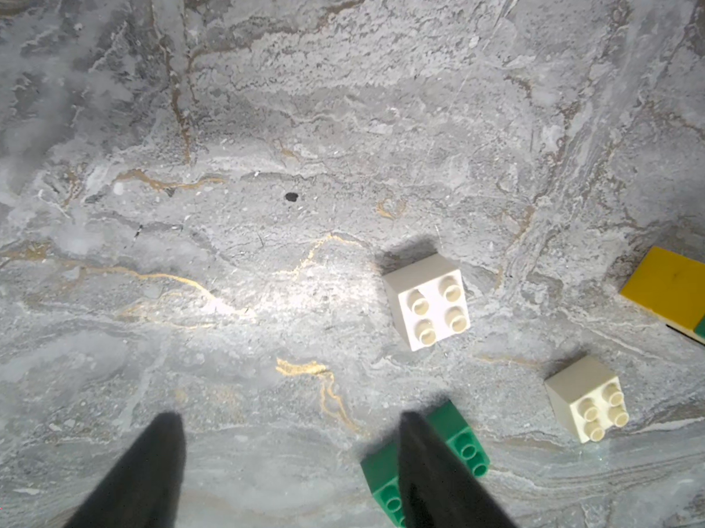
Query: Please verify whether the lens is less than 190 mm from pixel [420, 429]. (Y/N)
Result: Y
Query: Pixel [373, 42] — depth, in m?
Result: 0.164 m
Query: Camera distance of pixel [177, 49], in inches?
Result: 5.6 in
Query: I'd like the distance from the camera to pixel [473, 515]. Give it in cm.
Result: 7.3 cm
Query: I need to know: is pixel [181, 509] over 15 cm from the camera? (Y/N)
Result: Y
